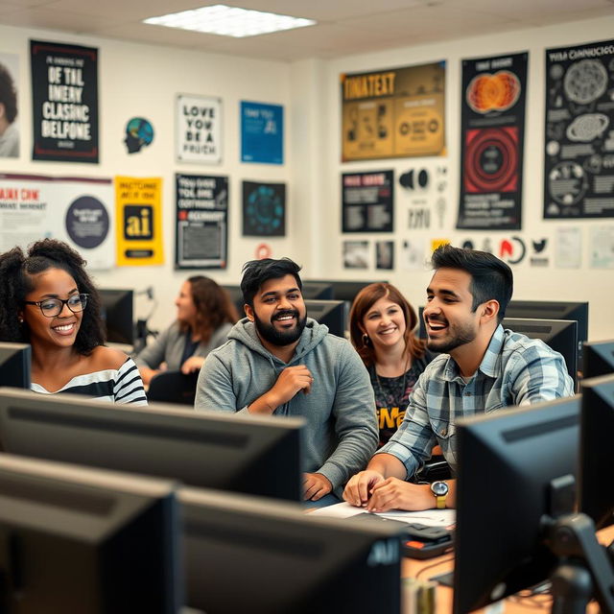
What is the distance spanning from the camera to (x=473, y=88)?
589 centimetres

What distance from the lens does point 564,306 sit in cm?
317

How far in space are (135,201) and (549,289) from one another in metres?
2.65

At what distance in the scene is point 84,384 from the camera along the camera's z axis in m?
2.68

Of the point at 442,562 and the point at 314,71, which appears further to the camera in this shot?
the point at 314,71

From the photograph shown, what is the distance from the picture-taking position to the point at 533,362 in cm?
246

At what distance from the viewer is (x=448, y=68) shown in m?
6.00

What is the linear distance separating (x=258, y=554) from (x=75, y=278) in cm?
186

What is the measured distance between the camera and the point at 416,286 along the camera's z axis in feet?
20.5

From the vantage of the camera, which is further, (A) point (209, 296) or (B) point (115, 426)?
(A) point (209, 296)

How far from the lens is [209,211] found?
6.43 meters

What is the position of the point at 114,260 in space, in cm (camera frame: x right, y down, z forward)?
(-122, -30, 596)

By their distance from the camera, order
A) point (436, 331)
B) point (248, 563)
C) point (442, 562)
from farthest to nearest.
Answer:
point (436, 331) > point (442, 562) > point (248, 563)

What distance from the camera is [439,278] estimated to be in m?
2.64

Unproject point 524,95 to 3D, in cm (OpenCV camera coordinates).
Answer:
(131, -127, 566)

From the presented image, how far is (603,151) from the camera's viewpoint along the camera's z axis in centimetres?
537

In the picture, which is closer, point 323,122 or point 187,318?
point 187,318

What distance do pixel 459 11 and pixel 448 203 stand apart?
4.44 ft

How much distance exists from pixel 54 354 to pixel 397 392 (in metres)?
1.38

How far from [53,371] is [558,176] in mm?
3728

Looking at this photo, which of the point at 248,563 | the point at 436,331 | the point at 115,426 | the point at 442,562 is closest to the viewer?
the point at 248,563

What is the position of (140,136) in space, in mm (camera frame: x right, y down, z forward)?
(-1073, -1098, 6062)

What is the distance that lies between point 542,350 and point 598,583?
1071mm
